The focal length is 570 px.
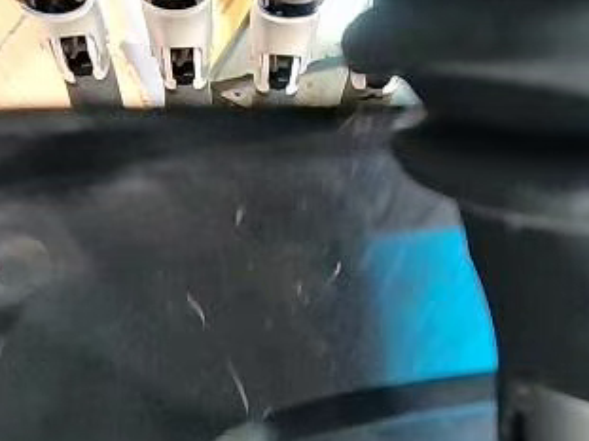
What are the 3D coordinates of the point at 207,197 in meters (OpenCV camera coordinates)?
(-0.023, -0.006, 0.146)

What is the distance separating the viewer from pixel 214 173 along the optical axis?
0.464ft

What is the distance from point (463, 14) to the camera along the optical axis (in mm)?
63

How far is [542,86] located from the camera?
0.198 ft

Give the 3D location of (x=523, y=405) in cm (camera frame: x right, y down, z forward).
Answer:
(2.9, 2.4, 7.7)

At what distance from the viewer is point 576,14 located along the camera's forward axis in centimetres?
5.6

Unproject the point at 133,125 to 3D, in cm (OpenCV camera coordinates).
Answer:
(-3.6, -2.1, 12.6)

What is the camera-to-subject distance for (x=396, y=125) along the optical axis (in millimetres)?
128

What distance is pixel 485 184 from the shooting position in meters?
0.07

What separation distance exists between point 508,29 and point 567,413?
4.4 cm

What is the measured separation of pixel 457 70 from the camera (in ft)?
0.21

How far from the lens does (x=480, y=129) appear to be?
68mm

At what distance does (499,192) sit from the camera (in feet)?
0.21
